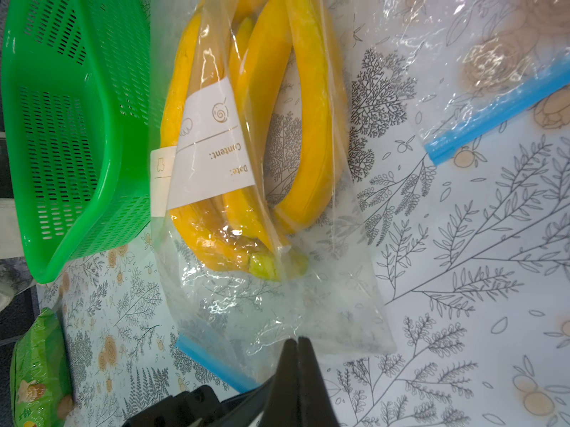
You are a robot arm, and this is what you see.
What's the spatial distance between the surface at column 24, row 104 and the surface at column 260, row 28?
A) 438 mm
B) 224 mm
A)
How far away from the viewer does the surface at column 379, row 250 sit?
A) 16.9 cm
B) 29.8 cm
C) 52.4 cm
A)
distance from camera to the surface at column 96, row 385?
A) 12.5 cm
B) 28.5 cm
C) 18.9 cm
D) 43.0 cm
D)
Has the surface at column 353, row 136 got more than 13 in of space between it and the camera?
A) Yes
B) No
B)
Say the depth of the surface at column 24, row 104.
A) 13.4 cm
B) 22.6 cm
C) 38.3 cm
C)
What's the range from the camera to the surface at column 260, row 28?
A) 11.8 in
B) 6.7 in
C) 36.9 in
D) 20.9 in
B)
